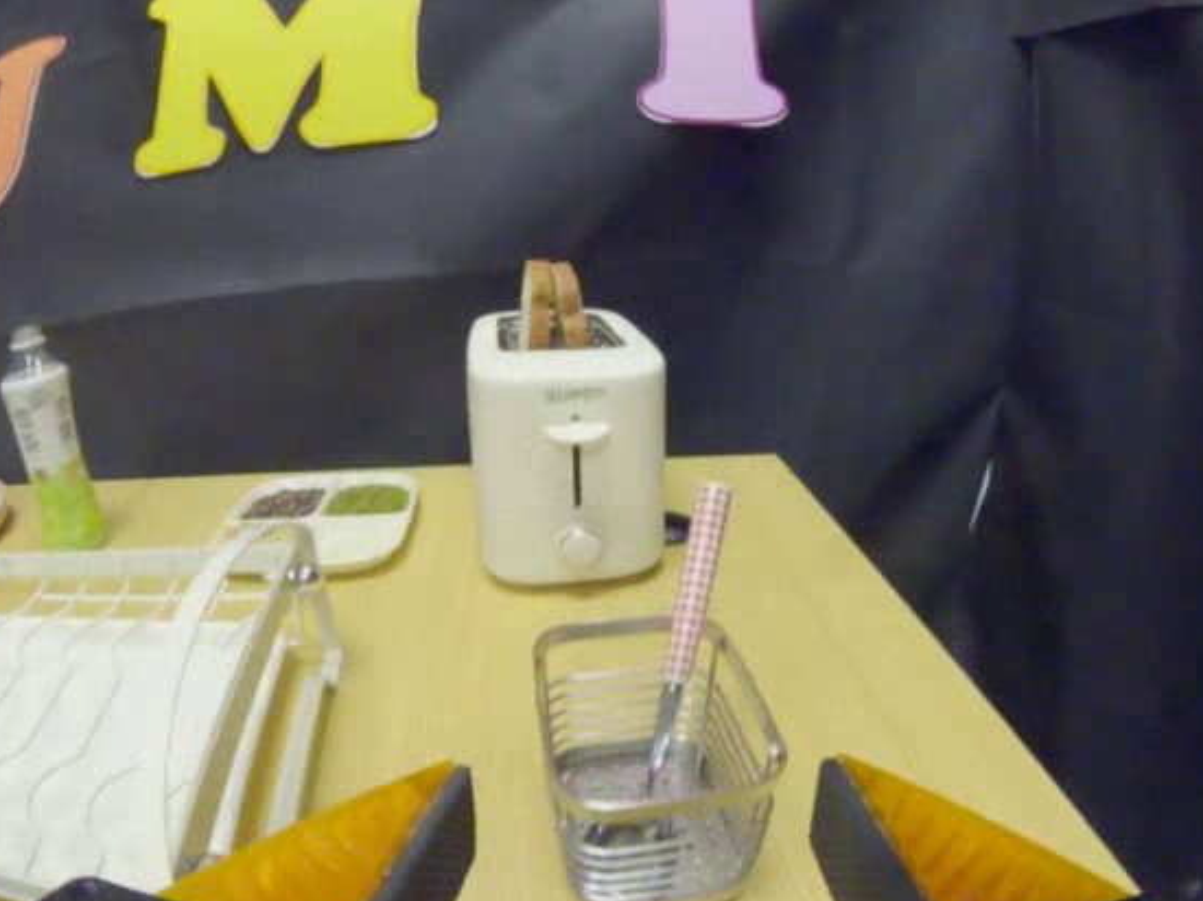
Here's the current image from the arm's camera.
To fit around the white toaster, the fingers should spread 11.9 cm.
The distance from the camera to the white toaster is 40.8 cm.
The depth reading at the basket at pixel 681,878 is 23.0 cm.
